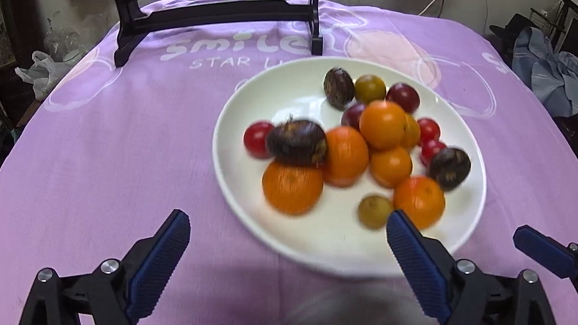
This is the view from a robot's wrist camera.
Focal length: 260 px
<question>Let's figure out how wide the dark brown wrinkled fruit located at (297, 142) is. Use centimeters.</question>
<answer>4.1 centimeters</answer>
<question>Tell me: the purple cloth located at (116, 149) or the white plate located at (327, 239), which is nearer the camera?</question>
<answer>the white plate</answer>
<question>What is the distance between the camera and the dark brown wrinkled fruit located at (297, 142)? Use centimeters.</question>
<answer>16.8 centimeters</answer>
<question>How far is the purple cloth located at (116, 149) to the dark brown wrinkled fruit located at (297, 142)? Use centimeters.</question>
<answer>20.6 centimeters</answer>
